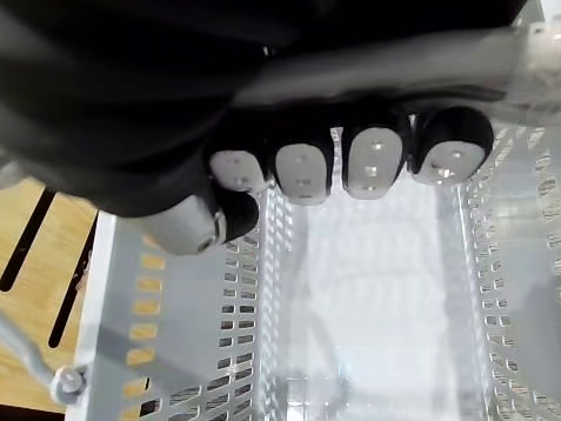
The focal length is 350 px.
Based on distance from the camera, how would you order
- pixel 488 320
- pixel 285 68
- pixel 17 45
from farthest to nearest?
pixel 488 320 → pixel 285 68 → pixel 17 45

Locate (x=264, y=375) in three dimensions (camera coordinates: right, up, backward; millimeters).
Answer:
(-16, -162, -351)

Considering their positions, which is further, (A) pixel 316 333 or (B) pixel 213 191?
(A) pixel 316 333

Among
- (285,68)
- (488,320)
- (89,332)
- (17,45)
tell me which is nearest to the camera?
(17,45)

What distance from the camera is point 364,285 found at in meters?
0.357

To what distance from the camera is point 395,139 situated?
0.077 m

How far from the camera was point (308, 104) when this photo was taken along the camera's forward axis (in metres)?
0.080

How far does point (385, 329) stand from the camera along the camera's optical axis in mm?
339

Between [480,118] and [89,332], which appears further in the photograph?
[89,332]

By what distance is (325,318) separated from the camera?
35.7 cm

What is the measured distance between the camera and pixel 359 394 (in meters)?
0.328

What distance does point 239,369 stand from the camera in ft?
1.067

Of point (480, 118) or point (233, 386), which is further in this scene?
point (233, 386)

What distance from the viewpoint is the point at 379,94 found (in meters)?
0.074

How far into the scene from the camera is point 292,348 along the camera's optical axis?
35.6 cm

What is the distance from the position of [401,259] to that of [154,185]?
322 millimetres

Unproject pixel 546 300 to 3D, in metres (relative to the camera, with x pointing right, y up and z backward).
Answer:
(0.131, -0.044, -0.168)

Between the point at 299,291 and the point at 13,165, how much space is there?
31.6 centimetres

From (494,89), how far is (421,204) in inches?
12.36

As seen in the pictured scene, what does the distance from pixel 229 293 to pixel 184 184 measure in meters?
0.259

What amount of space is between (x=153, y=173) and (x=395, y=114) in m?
0.052

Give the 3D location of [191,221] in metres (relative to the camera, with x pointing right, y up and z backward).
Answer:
(-0.022, -0.003, -0.089)

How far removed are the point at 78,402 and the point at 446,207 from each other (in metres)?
0.333
